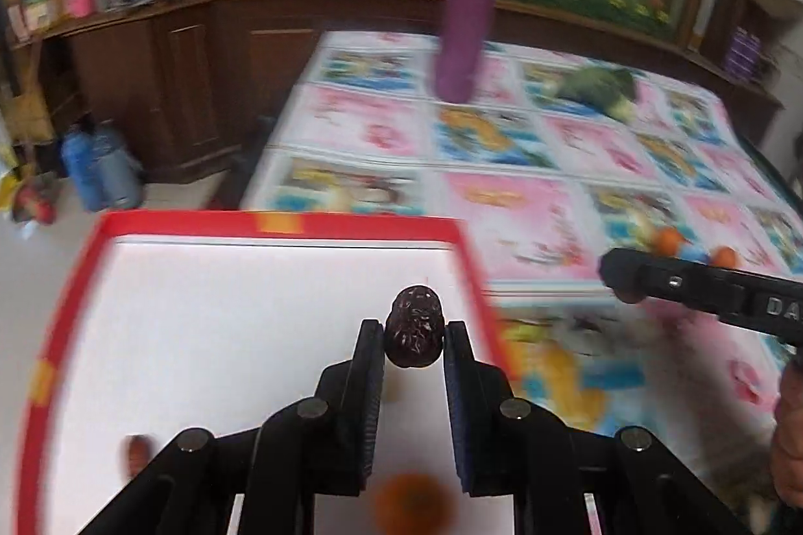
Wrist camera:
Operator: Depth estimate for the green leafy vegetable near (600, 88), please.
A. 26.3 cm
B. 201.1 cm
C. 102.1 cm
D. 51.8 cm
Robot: D
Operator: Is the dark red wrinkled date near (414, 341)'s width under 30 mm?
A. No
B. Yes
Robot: B
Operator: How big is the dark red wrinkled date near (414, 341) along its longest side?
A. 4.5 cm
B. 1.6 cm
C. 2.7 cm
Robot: C
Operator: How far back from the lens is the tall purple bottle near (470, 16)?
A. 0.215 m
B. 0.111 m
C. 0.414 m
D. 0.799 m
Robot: C
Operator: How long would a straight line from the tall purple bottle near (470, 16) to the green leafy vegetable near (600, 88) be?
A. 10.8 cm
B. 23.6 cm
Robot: B
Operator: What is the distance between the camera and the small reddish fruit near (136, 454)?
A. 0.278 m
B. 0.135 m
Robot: B
